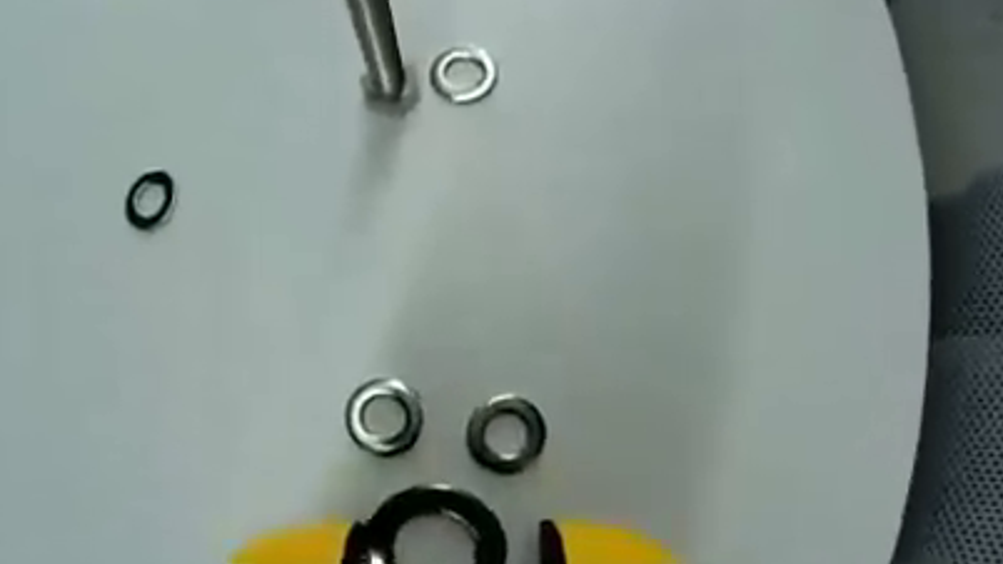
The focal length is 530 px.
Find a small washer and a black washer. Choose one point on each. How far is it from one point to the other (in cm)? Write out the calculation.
Small washer: at (502, 405), depth ~ 12.7 cm
Black washer: at (153, 180), depth ~ 14.2 cm
Difference in the image plane ~ 12.1 cm
Depth difference = 14.2 - 12.7 = 1.5 cm
Distance = sqrt(difference in the image plane**2 + depth difference**2) = sqrt(12.1**2 + 1.5**2) = 12.2 cm
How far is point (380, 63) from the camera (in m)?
0.124
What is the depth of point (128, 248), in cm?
13.9
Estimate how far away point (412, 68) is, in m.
0.146
